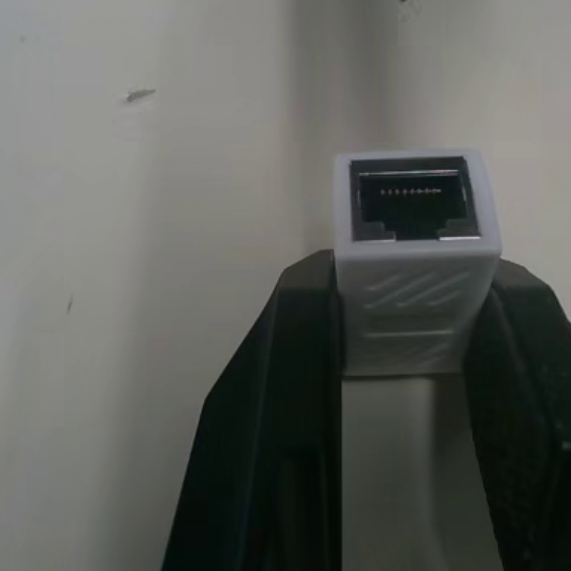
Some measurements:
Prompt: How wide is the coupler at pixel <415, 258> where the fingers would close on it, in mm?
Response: 20 mm

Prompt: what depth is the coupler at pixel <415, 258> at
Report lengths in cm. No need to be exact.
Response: 7 cm

